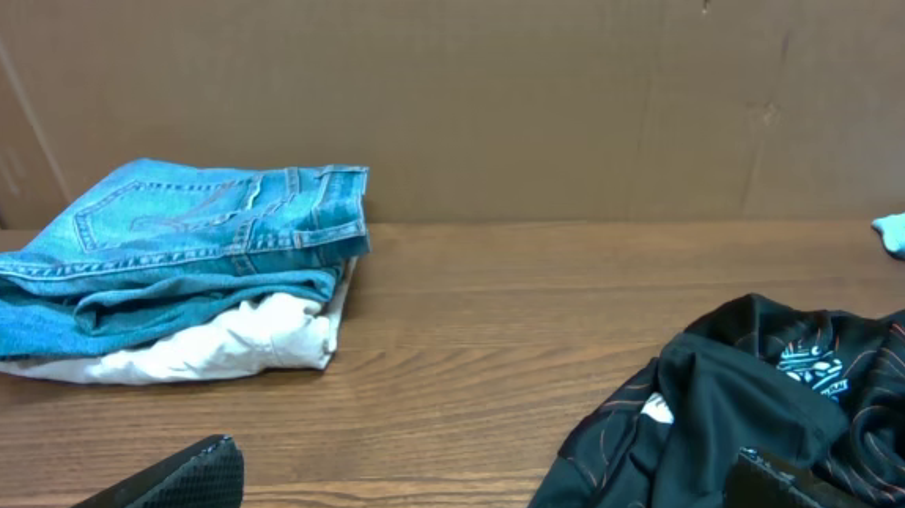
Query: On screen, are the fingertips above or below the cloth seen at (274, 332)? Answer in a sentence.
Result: In the photo, the fingertips are below the cloth seen at (274, 332).
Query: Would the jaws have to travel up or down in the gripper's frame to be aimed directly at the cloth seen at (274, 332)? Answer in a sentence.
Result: The gripper should go down.
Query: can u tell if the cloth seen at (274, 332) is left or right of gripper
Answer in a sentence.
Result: For the cloth seen at (274, 332), it's left.
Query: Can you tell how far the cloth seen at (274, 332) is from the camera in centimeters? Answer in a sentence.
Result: It's about 35.0cm away.
